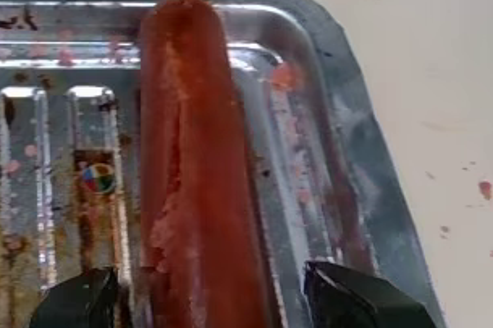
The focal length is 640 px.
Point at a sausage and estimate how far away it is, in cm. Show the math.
Pixel: (201, 241)
Edge pixels: (148, 280), (263, 266)
Size in the image = sqrt((263 - 148)**2 + (280 - 266)**2) = 116 px
Real size ~ 1.8 cm
Depth = focal length * real size / size in the image = 640 * 1.8 / 116 = 9.9 cm
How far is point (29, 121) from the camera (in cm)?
12.0
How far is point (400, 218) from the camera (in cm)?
11.4
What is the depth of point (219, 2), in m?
0.13
